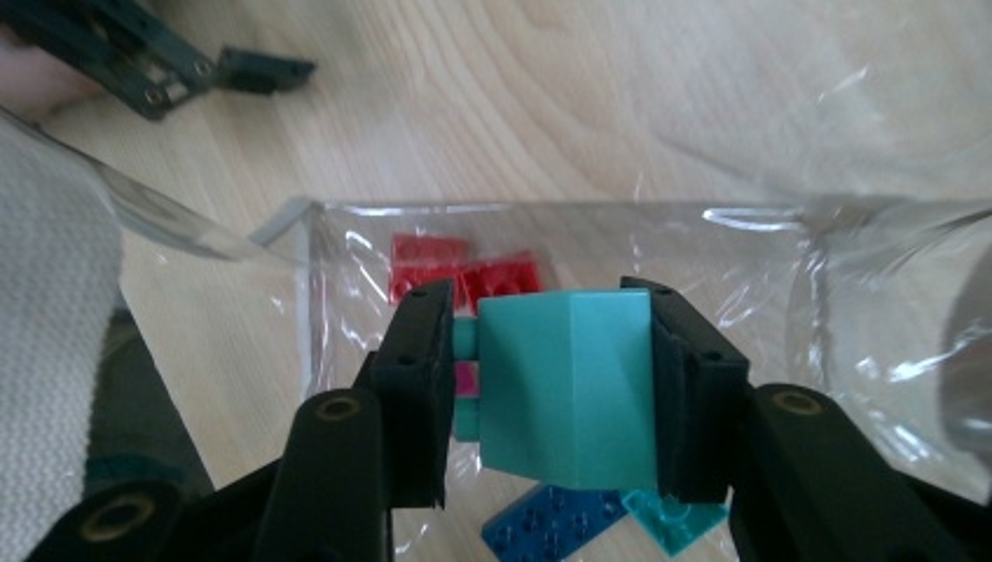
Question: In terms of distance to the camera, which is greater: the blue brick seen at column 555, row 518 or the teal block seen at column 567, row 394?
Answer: the blue brick

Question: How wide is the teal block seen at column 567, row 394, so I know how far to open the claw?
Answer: 31 millimetres

